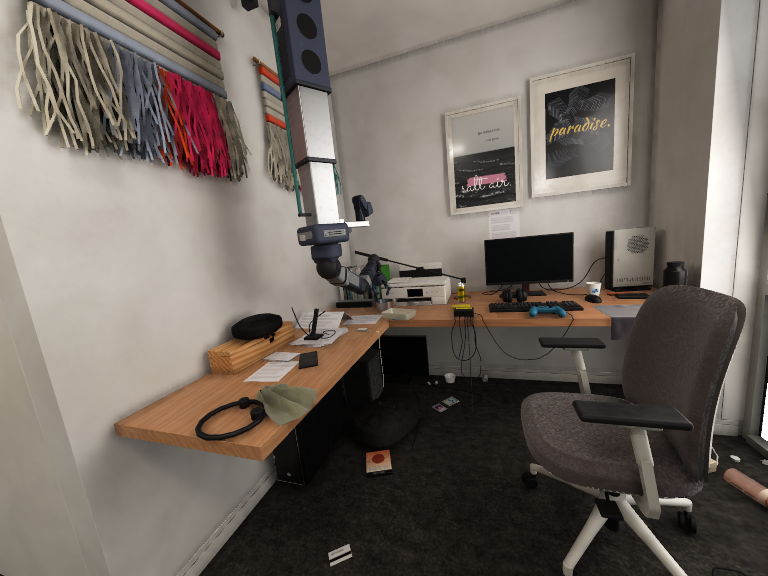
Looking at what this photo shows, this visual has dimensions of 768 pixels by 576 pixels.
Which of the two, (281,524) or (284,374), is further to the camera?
(281,524)

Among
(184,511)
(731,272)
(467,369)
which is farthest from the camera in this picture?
(467,369)

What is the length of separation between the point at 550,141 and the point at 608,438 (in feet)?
6.045

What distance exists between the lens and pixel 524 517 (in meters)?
1.237

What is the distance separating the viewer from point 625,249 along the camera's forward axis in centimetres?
182.8

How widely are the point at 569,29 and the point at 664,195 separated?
1201 millimetres

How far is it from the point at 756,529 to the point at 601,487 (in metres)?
0.848

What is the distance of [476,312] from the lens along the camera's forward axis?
1.733 meters

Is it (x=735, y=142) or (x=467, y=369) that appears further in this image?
(x=467, y=369)

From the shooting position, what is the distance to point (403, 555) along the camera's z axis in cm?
113.7

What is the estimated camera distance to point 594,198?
1989 mm

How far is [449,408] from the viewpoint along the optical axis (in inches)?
81.05

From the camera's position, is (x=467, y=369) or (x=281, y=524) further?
(x=467, y=369)

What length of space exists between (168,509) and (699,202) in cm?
268.4

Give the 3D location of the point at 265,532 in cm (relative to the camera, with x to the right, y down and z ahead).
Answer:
(-51.9, 107.1, 128.8)

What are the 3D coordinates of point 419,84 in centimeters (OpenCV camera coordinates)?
(26.4, -151.5, 218.9)

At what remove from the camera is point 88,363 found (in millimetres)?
864

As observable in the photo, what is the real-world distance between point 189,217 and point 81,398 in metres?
0.696

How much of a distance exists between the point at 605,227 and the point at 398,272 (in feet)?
4.920

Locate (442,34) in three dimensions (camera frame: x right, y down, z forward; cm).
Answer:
(40.2, -174.2, 202.1)

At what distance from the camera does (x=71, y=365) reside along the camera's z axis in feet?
2.717

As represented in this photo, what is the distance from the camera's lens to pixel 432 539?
118.6 cm

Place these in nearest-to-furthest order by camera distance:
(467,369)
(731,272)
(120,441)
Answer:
1. (120,441)
2. (731,272)
3. (467,369)
